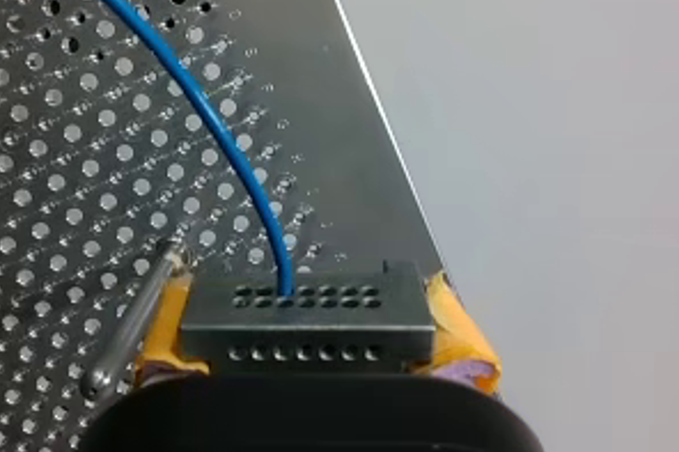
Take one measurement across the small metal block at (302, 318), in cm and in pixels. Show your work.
True size ≈ 3.9 cm
Opposite edges: (184, 320), (429, 317)
Size in the image = sqrt((429 - 184)^2 + (320 - 317)^2) = 245 px
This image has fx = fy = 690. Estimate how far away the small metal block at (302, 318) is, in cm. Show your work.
Distance = focal length * true size / size in the image = 690 * 3.9 / 245 = 11.0 cm
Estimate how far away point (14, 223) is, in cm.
37.4
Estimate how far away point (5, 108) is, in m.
0.359
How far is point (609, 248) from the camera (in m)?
0.387
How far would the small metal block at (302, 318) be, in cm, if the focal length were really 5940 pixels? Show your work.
Distance = focal length * true size / size in the image = 5940 * 3.9 / 245 = 94.6 cm
